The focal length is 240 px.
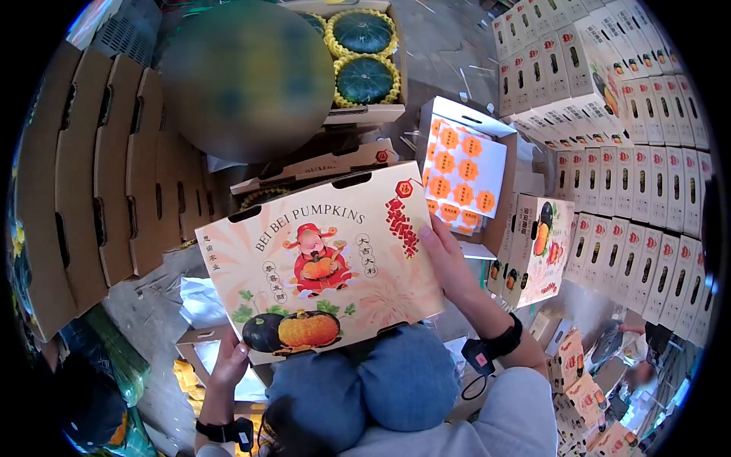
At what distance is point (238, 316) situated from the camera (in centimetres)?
28.1

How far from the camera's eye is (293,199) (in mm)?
269

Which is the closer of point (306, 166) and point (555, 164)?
point (306, 166)

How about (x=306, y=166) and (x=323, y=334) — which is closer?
(x=323, y=334)

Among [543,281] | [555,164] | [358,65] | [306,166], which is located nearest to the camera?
[358,65]

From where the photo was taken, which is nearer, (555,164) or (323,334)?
(323,334)

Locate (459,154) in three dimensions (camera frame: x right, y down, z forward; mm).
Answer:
(249, -208, 538)

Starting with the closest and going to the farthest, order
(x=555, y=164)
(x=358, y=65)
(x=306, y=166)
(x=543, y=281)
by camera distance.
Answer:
(x=358, y=65) → (x=306, y=166) → (x=543, y=281) → (x=555, y=164)

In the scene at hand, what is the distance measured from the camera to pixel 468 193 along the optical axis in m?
0.549

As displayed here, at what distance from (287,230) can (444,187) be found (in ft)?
1.377

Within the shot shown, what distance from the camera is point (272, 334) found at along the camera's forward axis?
11.48 inches

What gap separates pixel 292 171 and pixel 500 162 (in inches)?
20.40

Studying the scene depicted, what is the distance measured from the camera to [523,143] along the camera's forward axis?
56.9cm

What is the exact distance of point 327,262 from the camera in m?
0.286

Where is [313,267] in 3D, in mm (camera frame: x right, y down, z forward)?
(-61, 40, 285)

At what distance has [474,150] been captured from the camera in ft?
1.739

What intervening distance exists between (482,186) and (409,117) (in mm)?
261

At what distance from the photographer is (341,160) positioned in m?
0.401

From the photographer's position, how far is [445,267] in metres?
0.286

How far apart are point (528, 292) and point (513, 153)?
38.5 cm

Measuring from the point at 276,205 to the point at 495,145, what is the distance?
22.06 inches

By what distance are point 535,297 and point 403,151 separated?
56.4 cm

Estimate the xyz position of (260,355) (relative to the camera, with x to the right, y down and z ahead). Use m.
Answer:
(-0.152, 0.179, 0.292)
